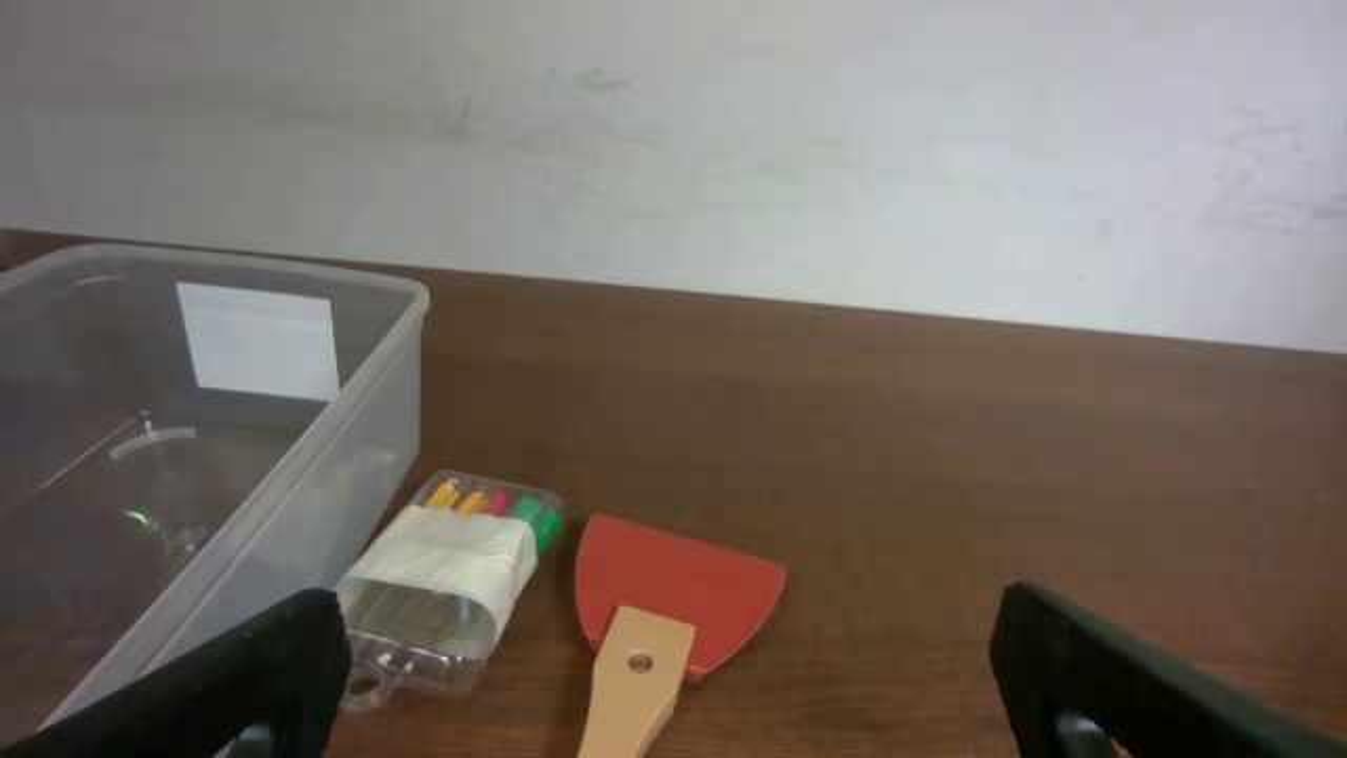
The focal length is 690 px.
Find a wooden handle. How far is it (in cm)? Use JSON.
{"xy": [647, 641], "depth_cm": 27.9}
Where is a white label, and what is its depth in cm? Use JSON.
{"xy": [259, 333], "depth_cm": 36.5}
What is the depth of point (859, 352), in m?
0.564
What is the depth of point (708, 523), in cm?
36.6
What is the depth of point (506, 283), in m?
0.608
